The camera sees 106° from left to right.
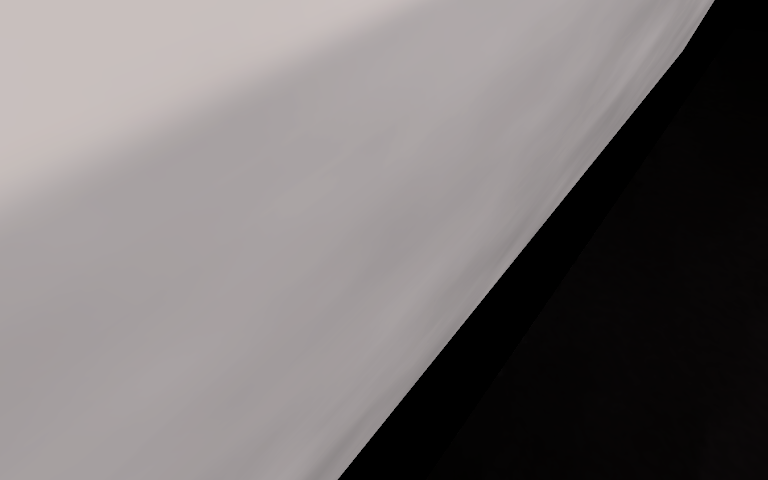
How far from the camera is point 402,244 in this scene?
517mm

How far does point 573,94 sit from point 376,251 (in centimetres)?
78.9

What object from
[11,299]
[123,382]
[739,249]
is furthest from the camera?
[739,249]

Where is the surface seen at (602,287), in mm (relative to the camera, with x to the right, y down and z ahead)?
(1111, 241, 1475)

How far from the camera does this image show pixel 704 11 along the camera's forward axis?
8.028 feet

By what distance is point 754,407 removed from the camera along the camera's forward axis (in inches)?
44.18

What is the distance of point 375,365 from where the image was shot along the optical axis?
2.536ft

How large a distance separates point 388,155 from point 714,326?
1828 mm

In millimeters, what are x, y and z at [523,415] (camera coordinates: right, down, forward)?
(574, 722, 1194)

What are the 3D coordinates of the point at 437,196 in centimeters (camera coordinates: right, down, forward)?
(9.6, -7.8, 52.0)

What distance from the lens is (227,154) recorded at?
21.9 centimetres

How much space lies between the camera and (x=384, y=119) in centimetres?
32.2

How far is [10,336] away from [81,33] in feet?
0.61

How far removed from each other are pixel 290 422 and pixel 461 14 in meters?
0.70

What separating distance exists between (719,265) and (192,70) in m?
2.24

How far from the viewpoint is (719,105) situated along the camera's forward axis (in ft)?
7.25

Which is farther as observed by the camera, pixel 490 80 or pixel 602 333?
pixel 602 333

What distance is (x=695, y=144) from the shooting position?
1997 mm

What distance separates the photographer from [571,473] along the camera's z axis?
1.07 meters

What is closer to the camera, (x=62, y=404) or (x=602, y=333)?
(x=62, y=404)

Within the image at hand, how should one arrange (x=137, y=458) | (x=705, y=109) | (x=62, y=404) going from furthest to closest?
(x=705, y=109) → (x=137, y=458) → (x=62, y=404)

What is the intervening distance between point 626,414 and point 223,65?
1.65 metres

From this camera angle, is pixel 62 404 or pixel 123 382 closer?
pixel 62 404
